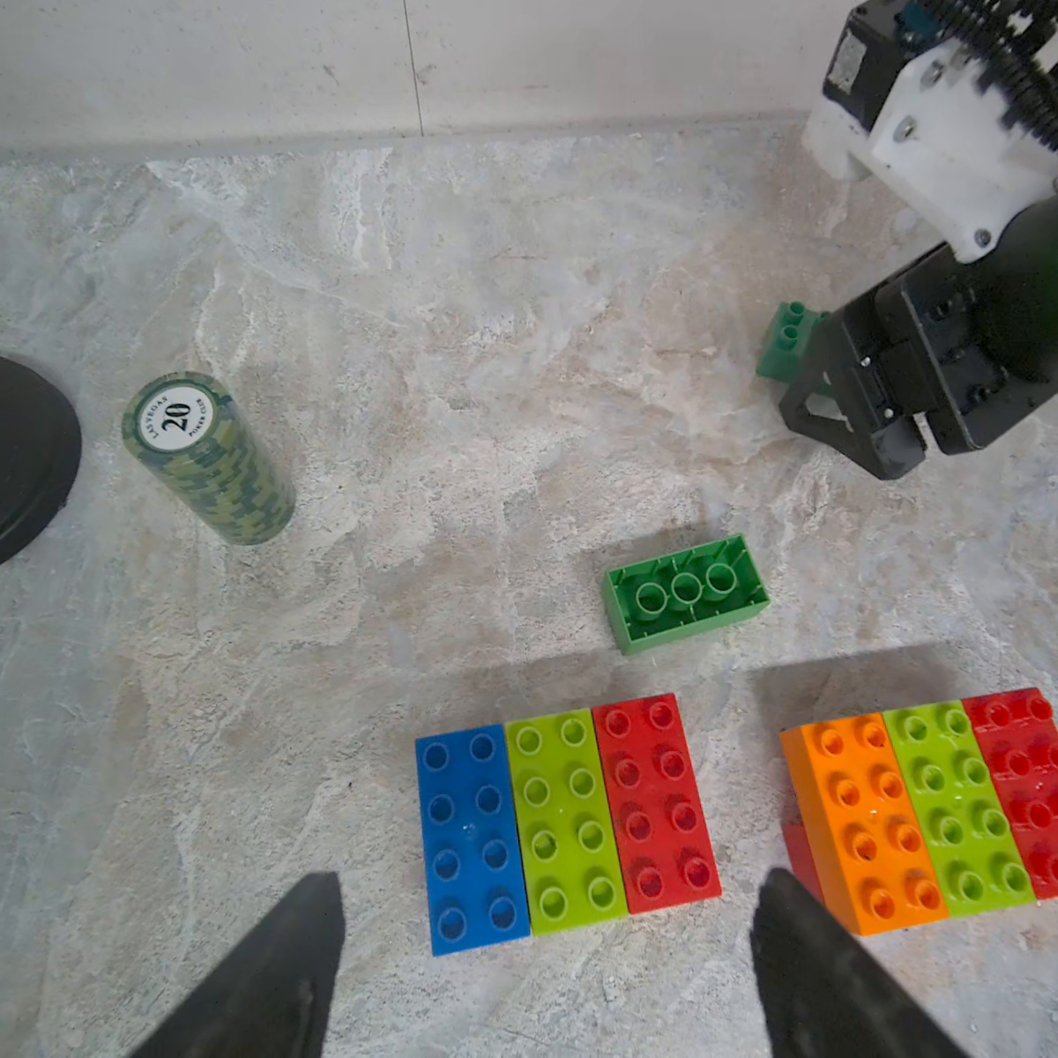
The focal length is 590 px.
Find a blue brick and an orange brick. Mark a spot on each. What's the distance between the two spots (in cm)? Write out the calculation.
Blue brick: at (474, 868), depth ≈ 19.2 cm
Orange brick: at (850, 791), depth ≈ 20.2 cm
Difference across the image ≈ 12.9 cm
Depth difference = 20.2 − 19.2 = 1.0 cm
Distance = √(difference across the image² + depth difference²) = √(12.9² + 1.0²) = 12.9 cm
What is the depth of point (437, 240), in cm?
34.3
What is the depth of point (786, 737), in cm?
22.1
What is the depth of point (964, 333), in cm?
22.1
